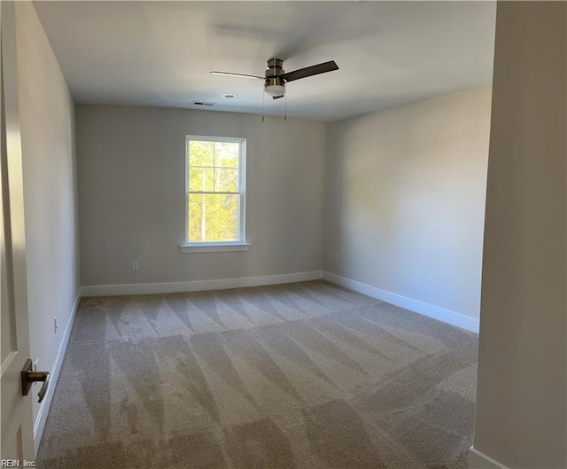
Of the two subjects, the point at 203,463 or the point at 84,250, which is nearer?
the point at 203,463

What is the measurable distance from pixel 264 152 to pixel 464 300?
11.2 feet

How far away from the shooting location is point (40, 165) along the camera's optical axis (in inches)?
100

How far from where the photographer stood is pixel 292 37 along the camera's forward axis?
2.80 meters

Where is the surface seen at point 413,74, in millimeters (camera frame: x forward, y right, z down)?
(3598, 1203, -1479)

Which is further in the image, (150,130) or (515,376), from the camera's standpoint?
(150,130)

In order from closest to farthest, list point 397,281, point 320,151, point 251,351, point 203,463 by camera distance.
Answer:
1. point 203,463
2. point 251,351
3. point 397,281
4. point 320,151

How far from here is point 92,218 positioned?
5.11 meters

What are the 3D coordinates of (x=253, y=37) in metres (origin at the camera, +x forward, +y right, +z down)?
(2.80, -0.21, -1.42)

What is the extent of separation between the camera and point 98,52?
10.2 feet

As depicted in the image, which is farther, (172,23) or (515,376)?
(172,23)

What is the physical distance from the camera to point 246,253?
5.91 m

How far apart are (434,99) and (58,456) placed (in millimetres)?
4620

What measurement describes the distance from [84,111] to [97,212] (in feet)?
4.25

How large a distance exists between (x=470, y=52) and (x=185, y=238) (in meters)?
4.09

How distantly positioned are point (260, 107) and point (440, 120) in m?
2.30

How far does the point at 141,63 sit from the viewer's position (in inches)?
132

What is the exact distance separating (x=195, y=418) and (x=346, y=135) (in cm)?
456

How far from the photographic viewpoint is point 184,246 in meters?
5.52

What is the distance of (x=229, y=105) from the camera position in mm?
5082

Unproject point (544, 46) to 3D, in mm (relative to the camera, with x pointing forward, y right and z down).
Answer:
(1559, 1048, -754)

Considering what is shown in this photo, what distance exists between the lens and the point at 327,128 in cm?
628

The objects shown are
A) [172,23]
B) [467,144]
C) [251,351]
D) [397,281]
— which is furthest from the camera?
[397,281]
